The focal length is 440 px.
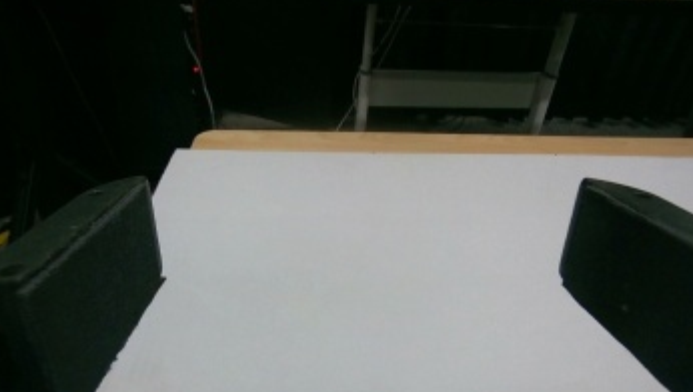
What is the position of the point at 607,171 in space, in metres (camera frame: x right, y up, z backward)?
(0.277, 0.026, -0.472)

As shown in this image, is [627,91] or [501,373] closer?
[501,373]

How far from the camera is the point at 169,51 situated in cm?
138.1

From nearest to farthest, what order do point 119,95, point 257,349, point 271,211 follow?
point 257,349, point 271,211, point 119,95

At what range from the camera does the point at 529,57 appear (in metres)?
2.252

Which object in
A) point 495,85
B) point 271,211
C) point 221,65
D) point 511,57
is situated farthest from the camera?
point 511,57

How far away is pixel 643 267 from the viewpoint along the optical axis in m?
0.079

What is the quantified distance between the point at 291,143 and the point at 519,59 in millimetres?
2071

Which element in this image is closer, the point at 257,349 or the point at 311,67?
the point at 257,349

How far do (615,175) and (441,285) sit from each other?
0.293 meters

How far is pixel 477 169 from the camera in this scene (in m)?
0.449

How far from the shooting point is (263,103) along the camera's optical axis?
212.4 centimetres

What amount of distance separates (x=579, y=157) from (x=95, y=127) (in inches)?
50.91

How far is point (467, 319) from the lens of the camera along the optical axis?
26.7 centimetres

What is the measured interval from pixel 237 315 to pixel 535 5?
1124mm

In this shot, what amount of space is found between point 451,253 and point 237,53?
1919 mm

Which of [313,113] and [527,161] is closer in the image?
[527,161]

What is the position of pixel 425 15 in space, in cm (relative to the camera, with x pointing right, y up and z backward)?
(36.7, 84.4, -207.6)

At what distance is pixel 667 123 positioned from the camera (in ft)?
8.579

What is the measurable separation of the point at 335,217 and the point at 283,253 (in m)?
0.063

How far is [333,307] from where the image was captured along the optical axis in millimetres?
265

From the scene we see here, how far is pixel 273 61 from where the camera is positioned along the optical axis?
203.1 centimetres

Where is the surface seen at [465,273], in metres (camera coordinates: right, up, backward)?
(0.083, -0.054, -0.305)
